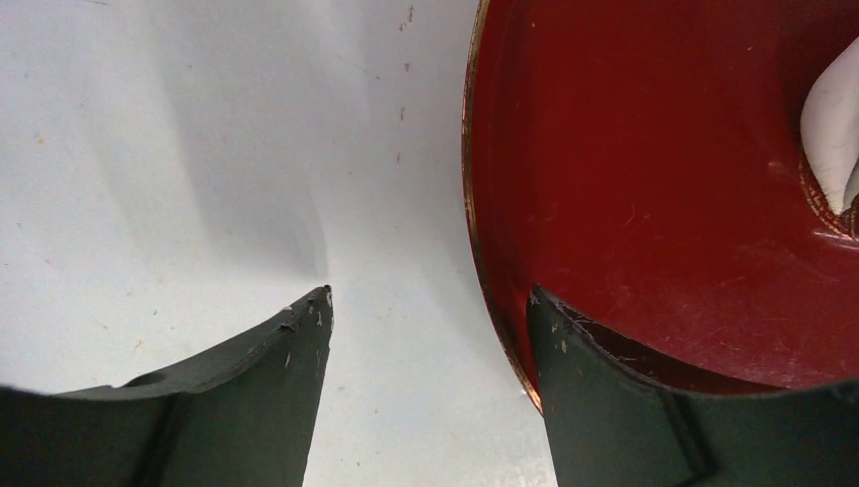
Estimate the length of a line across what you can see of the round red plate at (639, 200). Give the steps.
True span: about 12.3 cm
Edges: (466, 193), (815, 193)
Apparent span = 815 - 466 = 349 px
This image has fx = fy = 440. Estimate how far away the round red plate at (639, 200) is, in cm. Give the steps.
Depth = focal length * true span / apparent span = 440 * 12.3 / 349 = 15.5 cm
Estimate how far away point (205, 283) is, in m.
0.159
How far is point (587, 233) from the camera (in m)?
0.153
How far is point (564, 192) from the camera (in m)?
0.150
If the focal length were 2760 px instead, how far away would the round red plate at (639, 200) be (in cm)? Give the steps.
Depth = focal length * true span / apparent span = 2760 * 12.3 / 349 = 97.3 cm
